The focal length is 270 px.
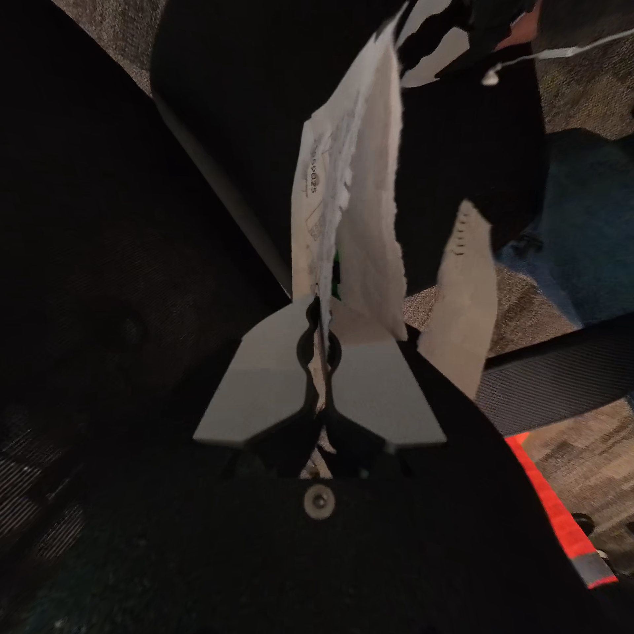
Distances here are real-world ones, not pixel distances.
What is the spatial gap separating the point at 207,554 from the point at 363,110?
10.5cm

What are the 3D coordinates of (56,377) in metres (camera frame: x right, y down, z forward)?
(-0.146, 0.034, 0.149)

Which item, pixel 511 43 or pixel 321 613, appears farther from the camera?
pixel 511 43

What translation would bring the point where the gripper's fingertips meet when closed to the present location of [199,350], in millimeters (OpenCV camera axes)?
(-103, 39, 89)

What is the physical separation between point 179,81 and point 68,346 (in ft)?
1.285

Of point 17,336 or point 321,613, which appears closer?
point 321,613

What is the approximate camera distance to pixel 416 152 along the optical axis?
37.6 cm

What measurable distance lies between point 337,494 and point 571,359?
0.909 ft

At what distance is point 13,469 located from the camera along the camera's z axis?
12.8 cm

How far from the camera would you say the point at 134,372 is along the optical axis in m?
0.183

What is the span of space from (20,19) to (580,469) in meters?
2.103

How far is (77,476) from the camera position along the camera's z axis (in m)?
0.143

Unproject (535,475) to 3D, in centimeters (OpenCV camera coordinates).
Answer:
(84.4, 61.1, 102.7)

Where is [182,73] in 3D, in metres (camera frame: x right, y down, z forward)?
(-0.178, -0.322, 0.352)

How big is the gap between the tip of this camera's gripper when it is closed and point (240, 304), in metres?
0.181

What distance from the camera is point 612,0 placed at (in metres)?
0.236

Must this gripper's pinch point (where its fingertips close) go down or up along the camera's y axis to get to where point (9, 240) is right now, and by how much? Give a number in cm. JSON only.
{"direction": "up", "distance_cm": 3.3}

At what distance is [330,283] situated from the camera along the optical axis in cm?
9.4

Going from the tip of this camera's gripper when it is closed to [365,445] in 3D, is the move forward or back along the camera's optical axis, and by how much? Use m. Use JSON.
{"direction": "back", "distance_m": 0.076}

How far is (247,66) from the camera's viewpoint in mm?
343

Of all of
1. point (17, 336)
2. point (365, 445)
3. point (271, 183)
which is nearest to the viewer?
point (365, 445)

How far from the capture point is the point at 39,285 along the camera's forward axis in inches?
6.09

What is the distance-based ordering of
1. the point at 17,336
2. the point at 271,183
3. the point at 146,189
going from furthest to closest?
the point at 271,183 → the point at 146,189 → the point at 17,336

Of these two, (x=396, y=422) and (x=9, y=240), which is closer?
(x=396, y=422)

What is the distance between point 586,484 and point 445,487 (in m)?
2.032

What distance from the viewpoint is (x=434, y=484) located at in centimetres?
5.6
